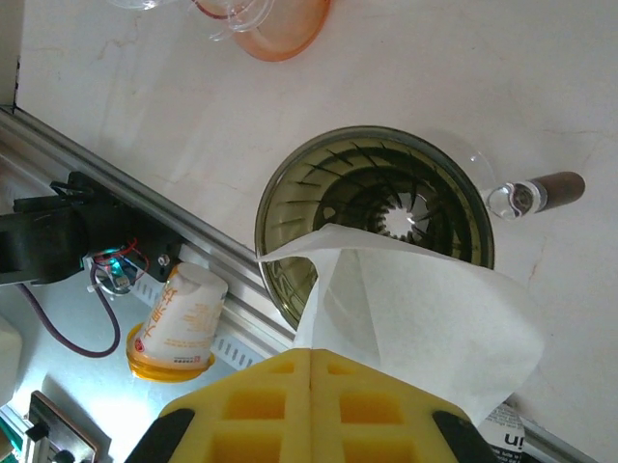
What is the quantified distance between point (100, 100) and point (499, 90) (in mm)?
447

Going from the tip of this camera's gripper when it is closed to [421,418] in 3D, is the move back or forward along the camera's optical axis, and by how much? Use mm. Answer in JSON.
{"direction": "back", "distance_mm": 34}

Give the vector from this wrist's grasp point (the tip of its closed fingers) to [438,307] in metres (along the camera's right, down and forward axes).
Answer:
(0.048, -0.005, 0.048)

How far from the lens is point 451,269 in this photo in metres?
0.138

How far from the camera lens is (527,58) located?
27.7cm

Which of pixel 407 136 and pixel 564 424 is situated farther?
pixel 564 424

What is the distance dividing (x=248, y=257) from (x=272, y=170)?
102 mm

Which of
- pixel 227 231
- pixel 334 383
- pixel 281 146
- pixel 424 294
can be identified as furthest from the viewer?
pixel 227 231

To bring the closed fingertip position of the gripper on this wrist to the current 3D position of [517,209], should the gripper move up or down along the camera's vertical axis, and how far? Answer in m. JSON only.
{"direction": "up", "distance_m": 0.046}

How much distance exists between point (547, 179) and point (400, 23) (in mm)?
176

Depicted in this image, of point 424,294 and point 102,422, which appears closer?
point 424,294

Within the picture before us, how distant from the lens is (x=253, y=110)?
0.381m

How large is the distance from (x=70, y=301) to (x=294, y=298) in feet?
1.764

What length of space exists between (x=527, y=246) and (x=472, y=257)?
7.22 inches

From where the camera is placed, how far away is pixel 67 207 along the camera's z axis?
39.5 cm

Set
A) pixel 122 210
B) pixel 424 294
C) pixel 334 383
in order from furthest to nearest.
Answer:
pixel 122 210
pixel 424 294
pixel 334 383

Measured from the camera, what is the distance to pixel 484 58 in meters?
0.289

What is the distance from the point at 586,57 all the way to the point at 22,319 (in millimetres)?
840

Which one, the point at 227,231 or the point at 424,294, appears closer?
the point at 424,294

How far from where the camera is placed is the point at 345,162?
6.98 inches

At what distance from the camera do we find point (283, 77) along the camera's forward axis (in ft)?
1.186

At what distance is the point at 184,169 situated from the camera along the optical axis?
1.423 ft

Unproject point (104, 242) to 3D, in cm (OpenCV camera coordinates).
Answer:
(-23.5, 1.3, 43.9)

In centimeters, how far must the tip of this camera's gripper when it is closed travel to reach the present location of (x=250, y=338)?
36.5

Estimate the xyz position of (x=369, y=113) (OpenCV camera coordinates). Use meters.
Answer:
(0.055, -0.104, 0.334)

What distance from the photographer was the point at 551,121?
278 millimetres

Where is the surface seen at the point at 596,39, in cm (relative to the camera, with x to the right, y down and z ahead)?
(19.9, -13.3, 25.9)
